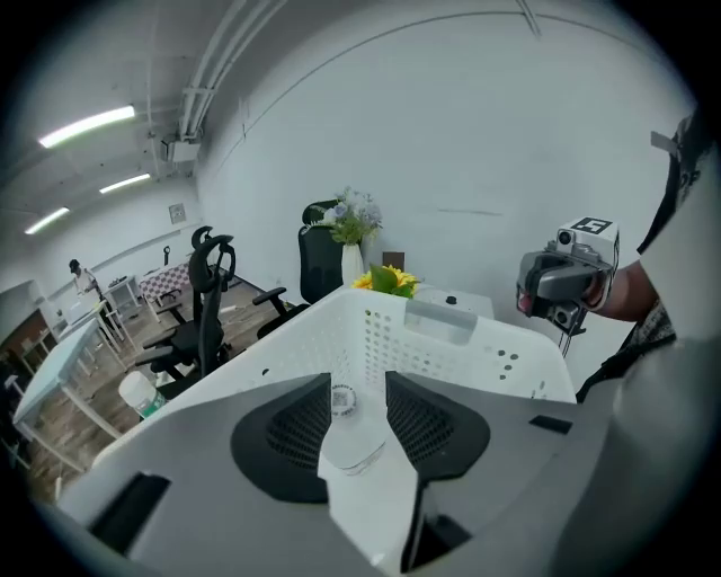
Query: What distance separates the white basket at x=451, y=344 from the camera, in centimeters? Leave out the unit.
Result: 18.0
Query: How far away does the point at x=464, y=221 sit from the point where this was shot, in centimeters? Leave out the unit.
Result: 67.8
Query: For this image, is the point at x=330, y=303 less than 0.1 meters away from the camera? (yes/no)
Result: No.
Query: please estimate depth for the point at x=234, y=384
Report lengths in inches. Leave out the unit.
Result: 4.8
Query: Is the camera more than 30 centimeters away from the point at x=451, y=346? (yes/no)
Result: No.
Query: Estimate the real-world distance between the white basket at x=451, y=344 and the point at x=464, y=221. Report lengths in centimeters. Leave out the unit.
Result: 73.0
